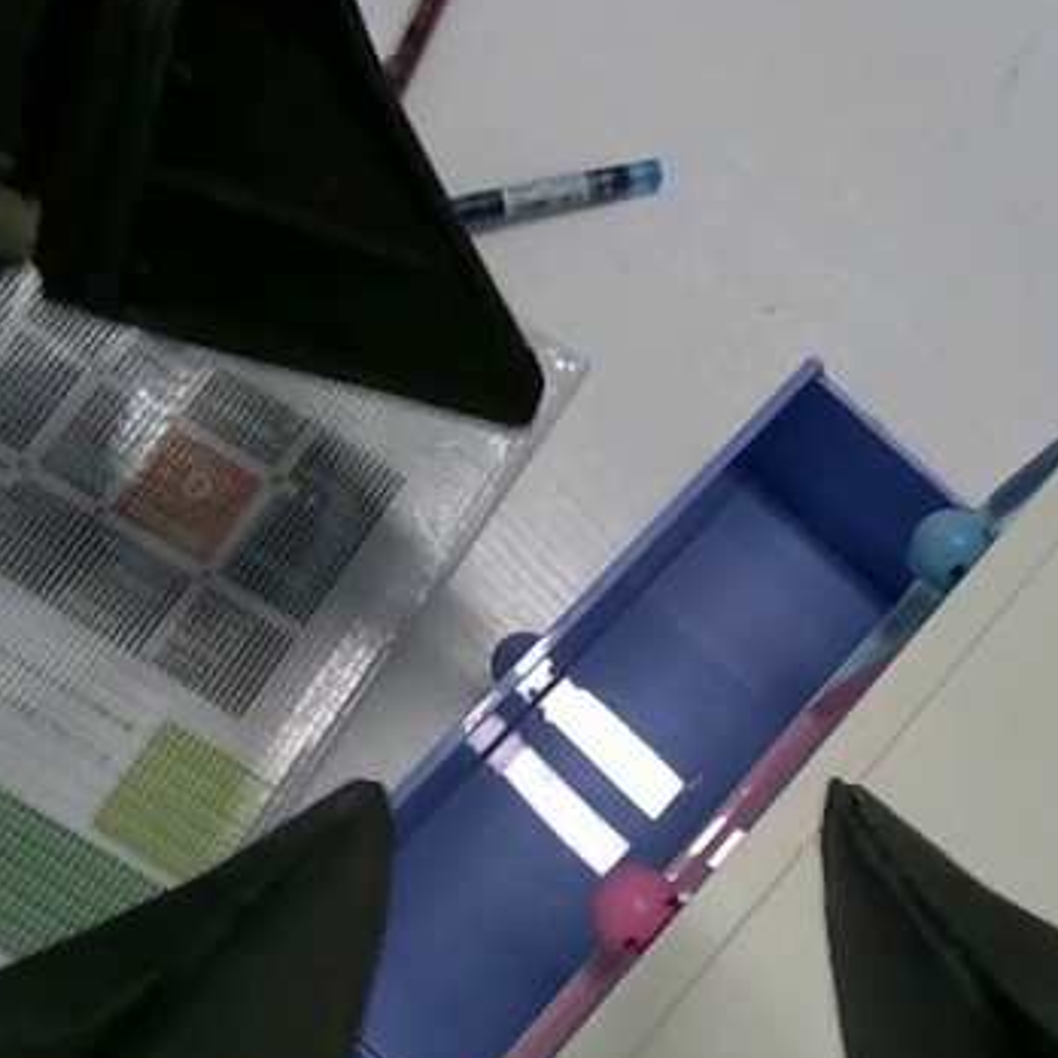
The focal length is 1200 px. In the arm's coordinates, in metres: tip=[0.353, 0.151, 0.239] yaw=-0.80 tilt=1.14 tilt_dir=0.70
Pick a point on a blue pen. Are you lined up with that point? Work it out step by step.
Blue pen: pixel (609, 183)
Spot straight below the gripper: (518, 910)
Offset right in the image ≈ 0.021 m
Offset up in the image ≈ 0.246 m
Image right, in the arm's axes = (cos(yaw), sin(yaw)) = (cos(-0.80), sin(-0.80)) = (0.697, -0.717)
Image up, in the arm's axes = (-sin(yaw), cos(yaw)) = (0.717, 0.697)
Move = offset right × image right + offset up × image up = 0.021 × (0.697, -0.717) + 0.246 × (0.717, 0.697) = (0.191, 0.156) m
Target = tip + move = (0.353, 0.151) + (0.191, 0.156) = (0.544, 0.307) m
Length of the move = √(0.191² + 0.156²) = 0.247 m
Lined up (within 0.02 m)? 0.247 ≥ 0.02, so no
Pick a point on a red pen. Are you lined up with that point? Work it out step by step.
Red pen: pixel (405, 47)
Spot straight below the gripper: (518, 910)
Offset right in the image ≈ -0.052 m
Offset up in the image ≈ 0.293 m
Image right, in the arm's axes = (cos(yaw), sin(yaw)) = (cos(-0.80), sin(-0.80)) = (0.697, -0.717)
Image up, in the arm's axes = (-sin(yaw), cos(yaw)) = (0.717, 0.697)
Move = offset right × image right + offset up × image up = -0.052 × (0.697, -0.717) + 0.293 × (0.717, 0.697) = (0.174, 0.242) m
Target = tip + move = (0.353, 0.151) + (0.174, 0.242) = (0.527, 0.393) m
Length of the move = √(0.174² + 0.242²) = 0.298 m
Lined up (within 0.02 m)? 0.298 ≥ 0.02, so no
